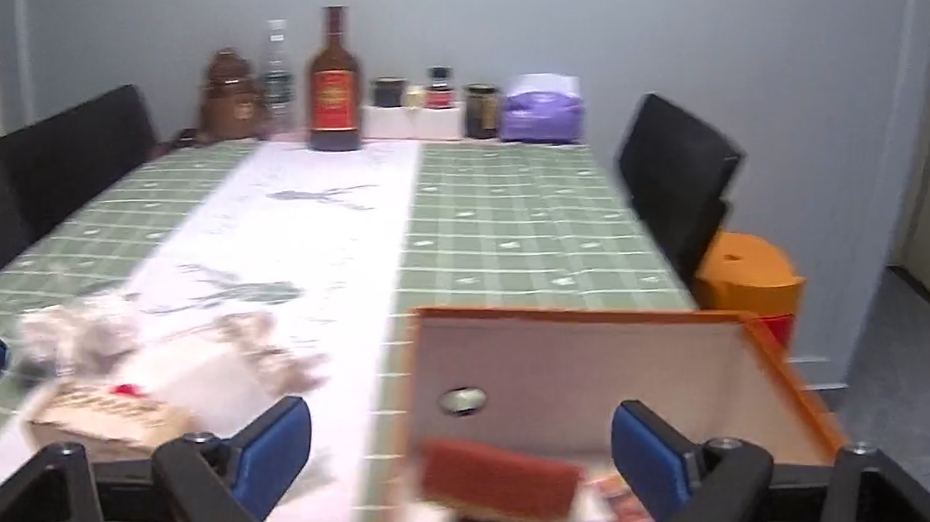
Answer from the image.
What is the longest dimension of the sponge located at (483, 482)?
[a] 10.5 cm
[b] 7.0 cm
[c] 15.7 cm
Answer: [b]
